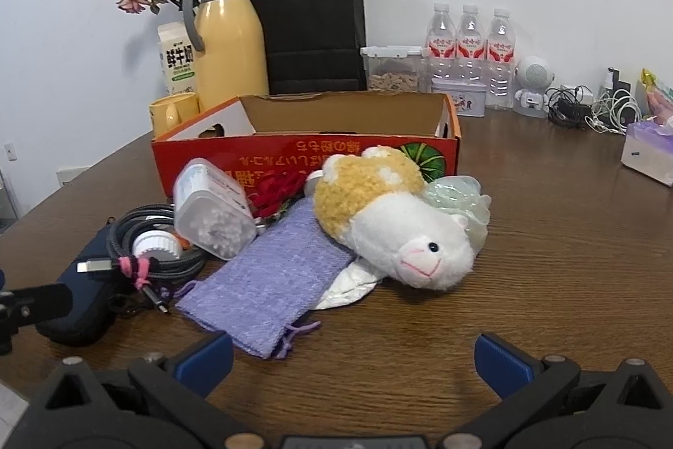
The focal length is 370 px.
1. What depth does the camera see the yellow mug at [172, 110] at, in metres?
Close to 0.553 metres.
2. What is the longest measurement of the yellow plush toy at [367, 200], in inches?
Somewhere around 4.6 inches.
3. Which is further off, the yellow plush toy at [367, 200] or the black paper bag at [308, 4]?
The black paper bag is farther.
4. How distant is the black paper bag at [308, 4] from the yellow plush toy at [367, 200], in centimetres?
Around 58.9 centimetres, point to point.
